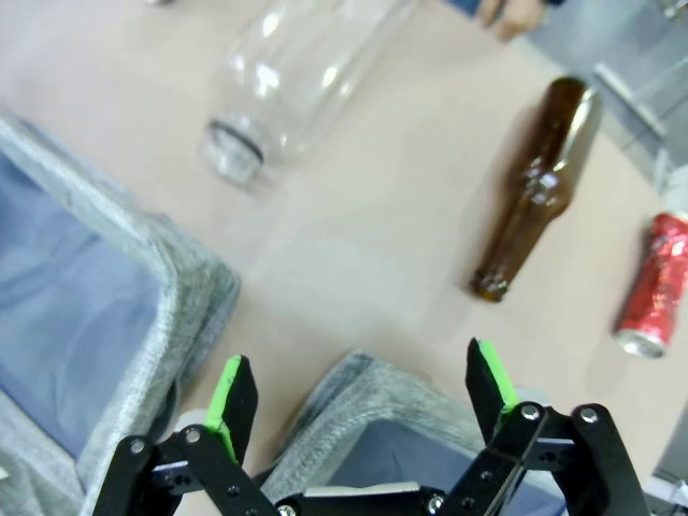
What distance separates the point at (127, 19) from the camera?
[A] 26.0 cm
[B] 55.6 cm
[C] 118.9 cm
[A]
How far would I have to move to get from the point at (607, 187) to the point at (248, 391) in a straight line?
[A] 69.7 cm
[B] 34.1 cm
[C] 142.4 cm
[B]
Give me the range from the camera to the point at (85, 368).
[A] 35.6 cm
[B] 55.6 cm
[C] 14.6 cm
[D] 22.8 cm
[D]
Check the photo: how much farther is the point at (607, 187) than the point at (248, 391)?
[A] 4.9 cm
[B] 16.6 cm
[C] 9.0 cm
[B]
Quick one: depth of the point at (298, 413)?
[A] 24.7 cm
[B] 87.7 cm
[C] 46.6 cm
[A]
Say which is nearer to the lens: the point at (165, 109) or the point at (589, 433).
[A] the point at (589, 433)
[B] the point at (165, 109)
[A]
